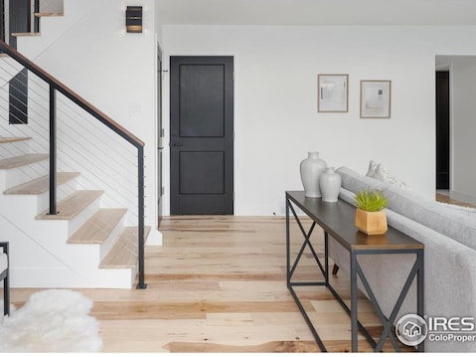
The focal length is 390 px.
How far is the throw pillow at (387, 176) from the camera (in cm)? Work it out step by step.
Opposite edges: (374, 168), (405, 187)
Physical span ≈ 29.8 cm
Span in the image = √((405 - 374)² + (187 - 168)²) = 36 px
Distance = focal length × physical span / span in the image = 390 × 29.8 / 36 = 322.8 cm
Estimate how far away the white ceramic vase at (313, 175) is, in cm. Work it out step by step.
Opposite edges: (316, 151), (306, 197)
Physical span ≈ 34.3 cm
Span in the image = √((316 - 306)² + (197 - 151)²) = 47 px
Distance = focal length × physical span / span in the image = 390 × 34.3 / 47 = 284.6 cm
